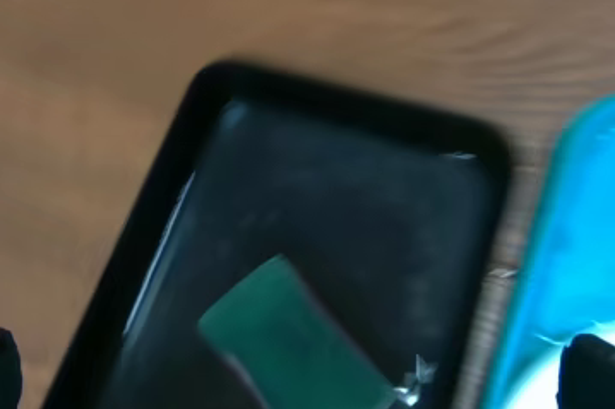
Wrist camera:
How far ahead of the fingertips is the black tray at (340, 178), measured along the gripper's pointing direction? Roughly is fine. 0.22 m
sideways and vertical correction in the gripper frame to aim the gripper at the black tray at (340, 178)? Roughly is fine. right: 0.03 m and down: 0.08 m
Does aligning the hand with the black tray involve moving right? yes
